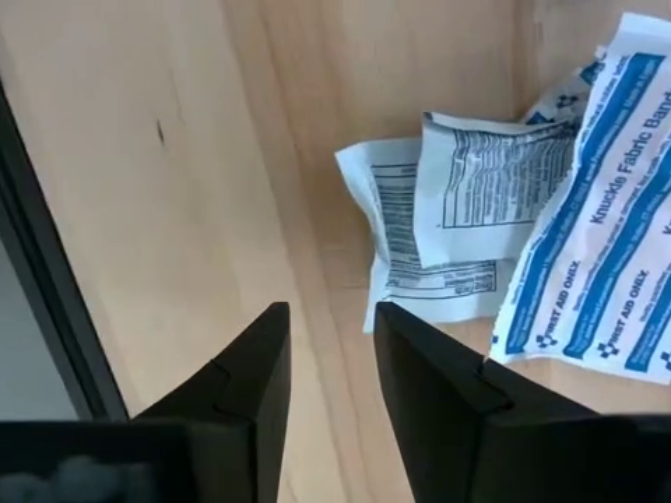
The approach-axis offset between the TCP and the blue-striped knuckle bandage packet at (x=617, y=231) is 13 mm.
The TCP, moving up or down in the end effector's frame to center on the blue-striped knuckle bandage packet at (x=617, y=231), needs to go 20 mm up.
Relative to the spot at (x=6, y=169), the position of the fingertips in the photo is lower.
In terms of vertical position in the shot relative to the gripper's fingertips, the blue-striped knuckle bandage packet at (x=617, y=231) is further up.
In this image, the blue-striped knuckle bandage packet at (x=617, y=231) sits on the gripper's right.
